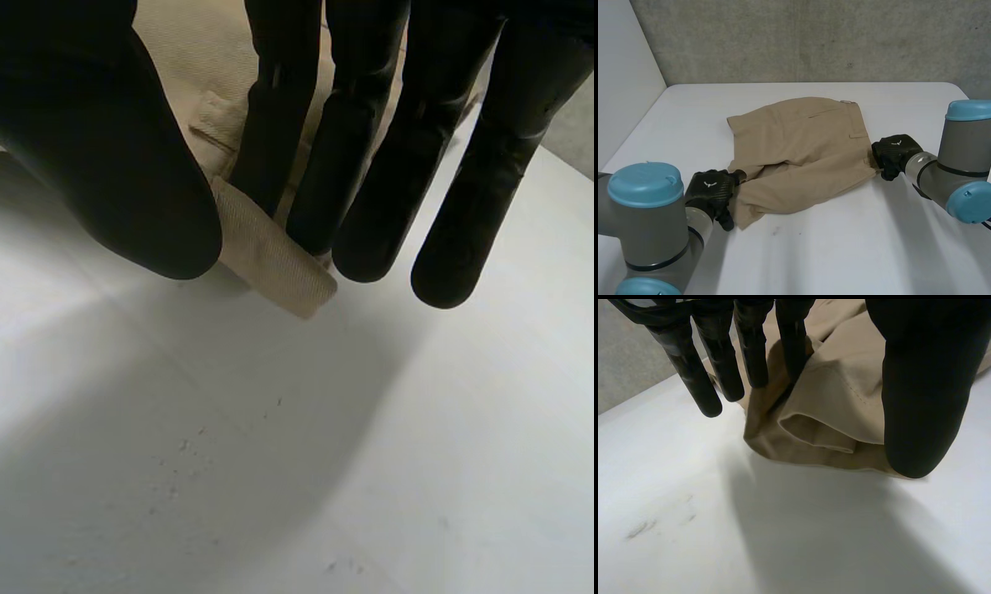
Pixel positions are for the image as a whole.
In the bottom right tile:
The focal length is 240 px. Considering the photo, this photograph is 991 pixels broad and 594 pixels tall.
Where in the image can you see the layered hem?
(825,421)

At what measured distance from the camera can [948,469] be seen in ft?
0.454

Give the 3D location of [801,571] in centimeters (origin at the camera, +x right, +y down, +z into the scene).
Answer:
(0.3, 6.3, 12.3)

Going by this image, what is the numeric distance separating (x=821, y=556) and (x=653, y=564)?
11.6cm

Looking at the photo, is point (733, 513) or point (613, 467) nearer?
point (733, 513)

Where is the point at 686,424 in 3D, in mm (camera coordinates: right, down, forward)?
(-146, -32, 325)

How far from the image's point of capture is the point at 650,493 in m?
0.226

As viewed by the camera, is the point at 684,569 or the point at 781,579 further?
the point at 684,569

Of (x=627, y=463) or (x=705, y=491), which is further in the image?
(x=627, y=463)

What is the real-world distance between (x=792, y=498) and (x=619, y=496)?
0.650ft

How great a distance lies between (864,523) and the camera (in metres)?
0.131

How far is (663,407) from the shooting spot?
433 mm

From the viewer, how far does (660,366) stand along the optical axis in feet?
2.087

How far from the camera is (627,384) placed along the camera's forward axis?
2.054 feet

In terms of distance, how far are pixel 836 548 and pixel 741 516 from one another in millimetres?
71

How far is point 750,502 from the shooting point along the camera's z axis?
172 mm

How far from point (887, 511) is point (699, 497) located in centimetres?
14.4

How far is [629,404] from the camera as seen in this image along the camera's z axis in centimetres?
57.0
